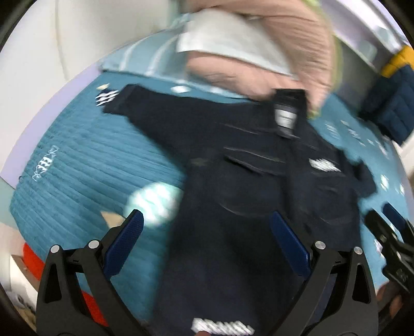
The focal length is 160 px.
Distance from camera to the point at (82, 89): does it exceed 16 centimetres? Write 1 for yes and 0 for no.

1

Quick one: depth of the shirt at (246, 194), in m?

Its depth is about 0.246 metres.

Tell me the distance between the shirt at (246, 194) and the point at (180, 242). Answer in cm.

roughly 12.4 centimetres

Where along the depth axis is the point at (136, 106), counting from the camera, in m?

It's 0.301 metres away.

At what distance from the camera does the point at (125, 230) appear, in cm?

8.8 centimetres from the camera.

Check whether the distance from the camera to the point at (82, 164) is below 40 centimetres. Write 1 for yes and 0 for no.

1

